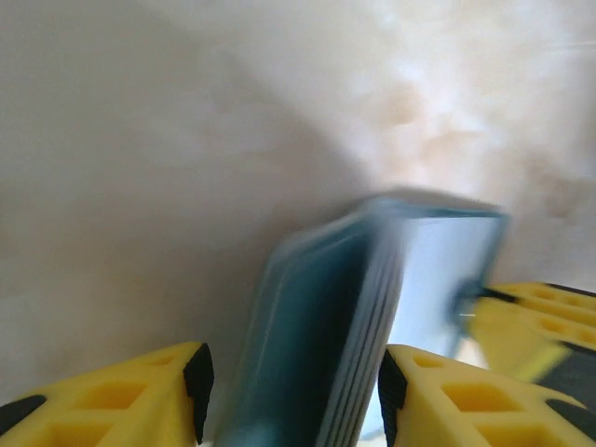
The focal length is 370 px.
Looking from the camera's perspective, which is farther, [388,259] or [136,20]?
[388,259]

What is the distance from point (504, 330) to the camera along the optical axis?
0.150m

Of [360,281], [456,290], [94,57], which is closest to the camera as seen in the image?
[94,57]

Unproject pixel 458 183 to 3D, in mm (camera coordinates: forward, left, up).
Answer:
(144, -66, 17)

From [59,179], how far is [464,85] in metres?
0.126

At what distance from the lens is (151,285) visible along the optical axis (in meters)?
0.092

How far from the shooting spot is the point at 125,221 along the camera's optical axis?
0.275 feet

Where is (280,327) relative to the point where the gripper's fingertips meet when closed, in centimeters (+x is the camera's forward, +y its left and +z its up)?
(1.9, 0.4, 0.3)

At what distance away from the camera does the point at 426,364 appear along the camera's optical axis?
7.9 cm

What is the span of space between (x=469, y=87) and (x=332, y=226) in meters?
0.072

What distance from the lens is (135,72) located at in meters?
0.075

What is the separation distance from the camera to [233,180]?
0.309 ft

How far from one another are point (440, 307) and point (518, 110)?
0.291 feet

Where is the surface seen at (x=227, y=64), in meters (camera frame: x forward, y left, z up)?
(0.084, 0.015, 0.037)

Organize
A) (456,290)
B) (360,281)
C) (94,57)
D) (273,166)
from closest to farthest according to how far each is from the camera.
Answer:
1. (94,57)
2. (273,166)
3. (360,281)
4. (456,290)

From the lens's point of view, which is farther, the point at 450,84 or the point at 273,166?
the point at 450,84

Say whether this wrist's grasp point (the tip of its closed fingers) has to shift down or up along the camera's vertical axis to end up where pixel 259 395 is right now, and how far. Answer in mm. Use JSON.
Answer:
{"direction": "down", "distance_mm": 20}

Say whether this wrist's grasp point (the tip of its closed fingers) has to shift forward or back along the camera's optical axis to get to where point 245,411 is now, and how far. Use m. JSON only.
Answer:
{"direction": "forward", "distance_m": 0.024}

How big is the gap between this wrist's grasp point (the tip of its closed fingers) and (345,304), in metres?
0.033

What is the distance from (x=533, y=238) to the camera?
0.645ft

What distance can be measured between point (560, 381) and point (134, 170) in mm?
159

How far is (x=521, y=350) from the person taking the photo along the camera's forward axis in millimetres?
141

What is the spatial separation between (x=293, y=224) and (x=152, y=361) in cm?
5.3

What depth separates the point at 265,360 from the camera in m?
0.115

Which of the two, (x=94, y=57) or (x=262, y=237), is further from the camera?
(x=262, y=237)

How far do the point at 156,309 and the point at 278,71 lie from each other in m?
0.068

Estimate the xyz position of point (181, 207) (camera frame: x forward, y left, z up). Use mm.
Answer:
(90, 27, 5)
